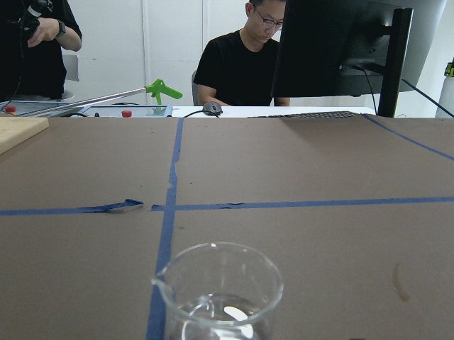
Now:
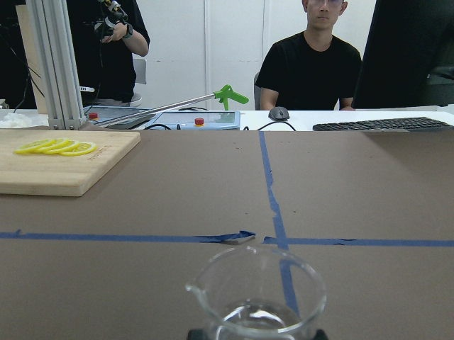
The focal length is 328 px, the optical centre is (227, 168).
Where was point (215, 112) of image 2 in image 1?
[146, 106]
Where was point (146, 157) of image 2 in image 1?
[49, 141]
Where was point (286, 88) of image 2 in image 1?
[224, 86]
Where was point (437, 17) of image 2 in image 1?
[344, 10]
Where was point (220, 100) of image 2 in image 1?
[153, 95]
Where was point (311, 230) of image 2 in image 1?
[202, 198]
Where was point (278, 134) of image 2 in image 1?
[198, 120]
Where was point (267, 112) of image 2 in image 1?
[201, 107]
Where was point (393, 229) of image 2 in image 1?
[282, 194]
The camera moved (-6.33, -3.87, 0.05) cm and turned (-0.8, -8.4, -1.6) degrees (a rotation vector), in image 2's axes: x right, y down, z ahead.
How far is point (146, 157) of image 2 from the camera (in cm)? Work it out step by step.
Same point in image 1: (49, 141)
Lens distortion: small
Corrected for the turn = (49, 141) rotated by (0.8, 8.4, 1.6) degrees = (108, 134)
Shift in x = 108 - 146 = -38 px
Pixels from centre = 108 - 227 = -119 px
Depth = (focal length · move right - pixels from centre · move ahead) / shift = (328 · (-6.33) - (-119) · 0.05) / (-38) = (-2076.24 - (-5.95)) / (-38) = -2070.29 / (-38) = 54.5 cm
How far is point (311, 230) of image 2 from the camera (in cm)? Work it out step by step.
Same point in image 1: (202, 198)
Lens distortion: small
Corrected for the turn = (202, 198) rotated by (0.8, 8.4, 1.6) degrees = (249, 193)
Shift in x = 249 - 311 = -62 px
Pixels from centre = 249 - 227 = 22 px
Depth = (focal length · move right - pixels from centre · move ahead) / shift = (328 · (-6.33) - 22 · 0.05) / (-62) = (-2076.24 - 1.1) / (-62) = -2077.34 / (-62) = 33.5 cm
